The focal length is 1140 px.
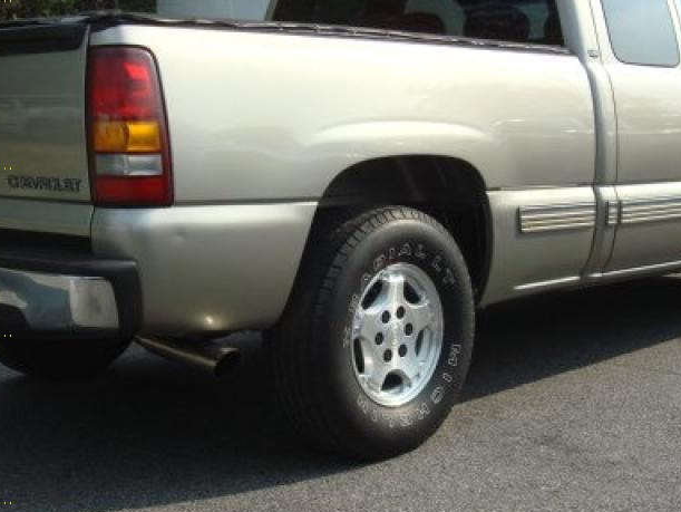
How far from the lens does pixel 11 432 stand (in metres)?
4.25

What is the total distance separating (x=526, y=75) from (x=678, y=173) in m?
1.12

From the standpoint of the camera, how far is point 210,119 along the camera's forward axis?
3.26 m

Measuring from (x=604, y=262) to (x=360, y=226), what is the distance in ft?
4.76

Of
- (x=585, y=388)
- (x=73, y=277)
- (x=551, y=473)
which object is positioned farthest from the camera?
(x=585, y=388)

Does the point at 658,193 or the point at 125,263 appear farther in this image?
the point at 658,193

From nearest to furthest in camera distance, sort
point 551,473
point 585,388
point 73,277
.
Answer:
point 73,277
point 551,473
point 585,388

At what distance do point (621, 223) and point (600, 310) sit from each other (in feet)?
5.94

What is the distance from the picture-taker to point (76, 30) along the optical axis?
3.21 metres

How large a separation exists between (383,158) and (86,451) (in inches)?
57.3

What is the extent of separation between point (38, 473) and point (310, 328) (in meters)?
1.05

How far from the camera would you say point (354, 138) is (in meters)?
3.61

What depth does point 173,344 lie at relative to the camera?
11.8 feet

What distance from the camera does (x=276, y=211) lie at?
11.3 ft

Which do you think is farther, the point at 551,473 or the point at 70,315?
the point at 551,473

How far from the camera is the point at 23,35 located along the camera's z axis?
10.9ft

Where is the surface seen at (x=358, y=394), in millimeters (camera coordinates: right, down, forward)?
(57, 441, 3673)

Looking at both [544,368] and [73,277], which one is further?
[544,368]

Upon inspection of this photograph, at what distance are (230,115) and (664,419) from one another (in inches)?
83.6

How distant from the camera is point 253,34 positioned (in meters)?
3.38

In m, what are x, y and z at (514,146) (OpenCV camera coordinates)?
(0.64, -0.40, 4.20)

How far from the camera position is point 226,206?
10.9 feet

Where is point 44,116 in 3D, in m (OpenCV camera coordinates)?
(-0.86, -0.41, 3.31)
